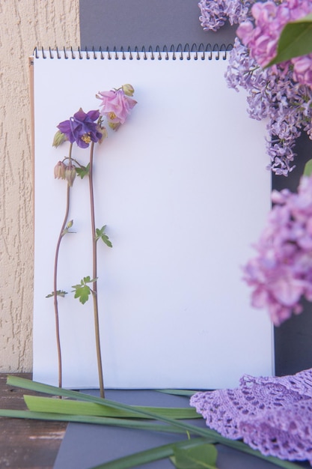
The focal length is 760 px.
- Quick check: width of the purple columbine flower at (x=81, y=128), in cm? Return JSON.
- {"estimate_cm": 3}
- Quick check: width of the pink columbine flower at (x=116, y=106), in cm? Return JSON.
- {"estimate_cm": 3}
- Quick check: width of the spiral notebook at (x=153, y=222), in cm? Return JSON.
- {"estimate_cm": 21}
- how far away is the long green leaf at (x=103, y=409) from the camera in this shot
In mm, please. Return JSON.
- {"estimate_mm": 619}
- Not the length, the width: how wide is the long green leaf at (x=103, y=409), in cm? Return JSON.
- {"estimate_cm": 1}
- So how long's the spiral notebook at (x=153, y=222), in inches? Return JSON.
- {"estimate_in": 12}
